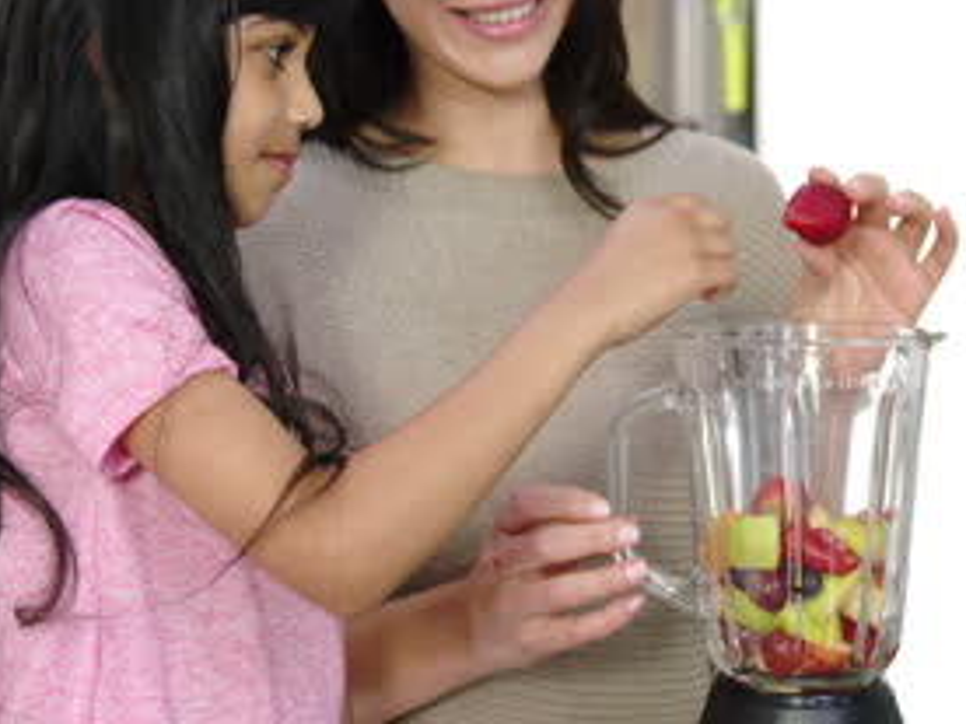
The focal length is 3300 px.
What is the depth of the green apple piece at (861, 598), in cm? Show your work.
Opposite edges: (858, 572), (858, 624)
Physical span ~ 3.0 cm
Span in the image = 624 - 572 = 52 px
Depth = focal length * physical span / span in the image = 3300 * 3.0 / 52 = 190.4 cm
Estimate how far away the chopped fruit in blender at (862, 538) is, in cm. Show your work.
Opposite edges: (830, 527), (886, 527)
Physical span ~ 3.2 cm
Span in the image = 886 - 830 = 56 px
Depth = focal length * physical span / span in the image = 3300 * 3.2 / 56 = 188.6 cm
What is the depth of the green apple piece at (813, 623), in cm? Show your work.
Opposite edges: (786, 626), (842, 626)
Physical span ~ 3.2 cm
Span in the image = 842 - 786 = 56 px
Depth = focal length * physical span / span in the image = 3300 * 3.2 / 56 = 188.6 cm
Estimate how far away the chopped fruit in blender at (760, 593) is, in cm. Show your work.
Opposite edges: (736, 585), (786, 585)
Physical span ~ 2.8 cm
Span in the image = 786 - 736 = 50 px
Depth = focal length * physical span / span in the image = 3300 * 2.8 / 50 = 184.8 cm
